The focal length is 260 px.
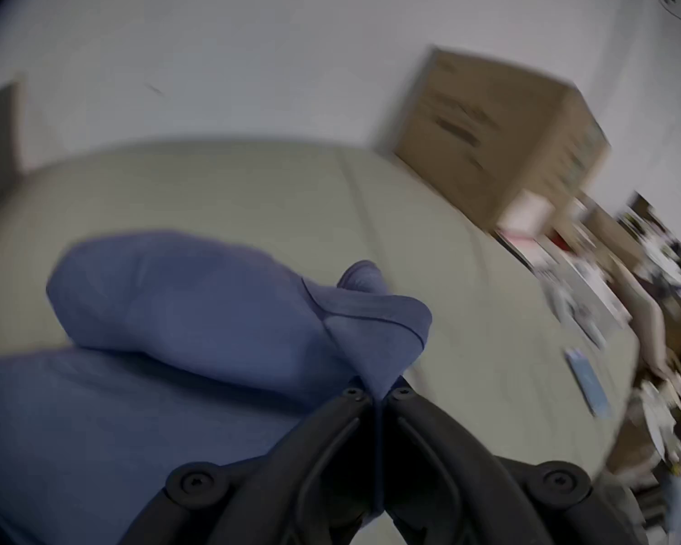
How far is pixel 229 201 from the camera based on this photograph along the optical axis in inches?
16.79

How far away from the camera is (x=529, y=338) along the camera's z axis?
14.20 inches

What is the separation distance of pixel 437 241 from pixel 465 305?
0.17 meters

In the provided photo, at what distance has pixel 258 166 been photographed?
555 mm

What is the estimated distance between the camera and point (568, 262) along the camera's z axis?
21.15 inches

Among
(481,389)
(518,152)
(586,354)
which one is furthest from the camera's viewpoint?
(518,152)

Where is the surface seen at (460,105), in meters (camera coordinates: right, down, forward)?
(0.366, -0.544, 0.656)

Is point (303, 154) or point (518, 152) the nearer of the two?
point (518, 152)

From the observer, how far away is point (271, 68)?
63.9cm

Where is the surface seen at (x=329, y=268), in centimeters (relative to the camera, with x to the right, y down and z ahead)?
(-1.5, -0.5, 36.4)

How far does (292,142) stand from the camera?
0.74 meters

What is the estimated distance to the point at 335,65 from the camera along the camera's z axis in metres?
0.69

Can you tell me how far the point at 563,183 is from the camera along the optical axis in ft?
1.92

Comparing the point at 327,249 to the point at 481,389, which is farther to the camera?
the point at 327,249

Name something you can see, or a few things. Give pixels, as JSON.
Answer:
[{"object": "blue shirt", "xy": [206, 300]}]

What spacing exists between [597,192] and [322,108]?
231.7 cm

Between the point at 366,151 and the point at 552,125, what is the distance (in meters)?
0.63

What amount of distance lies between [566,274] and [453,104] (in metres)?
0.65
